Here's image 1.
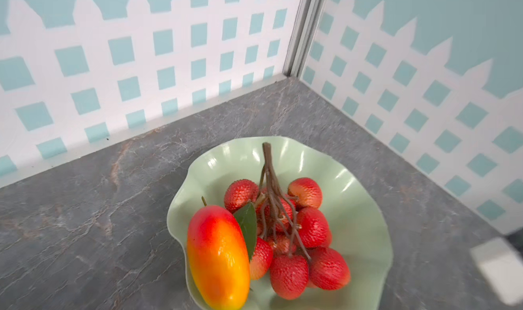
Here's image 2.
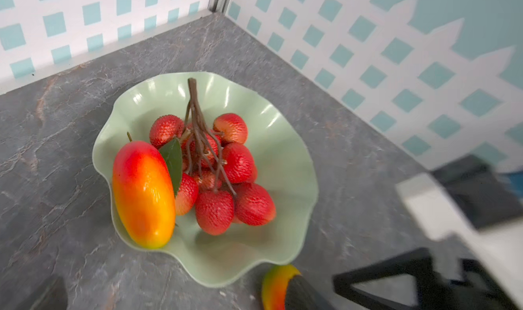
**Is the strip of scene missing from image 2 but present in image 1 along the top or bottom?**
Top.

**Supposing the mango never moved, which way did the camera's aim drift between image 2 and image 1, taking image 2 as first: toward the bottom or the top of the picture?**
The top.

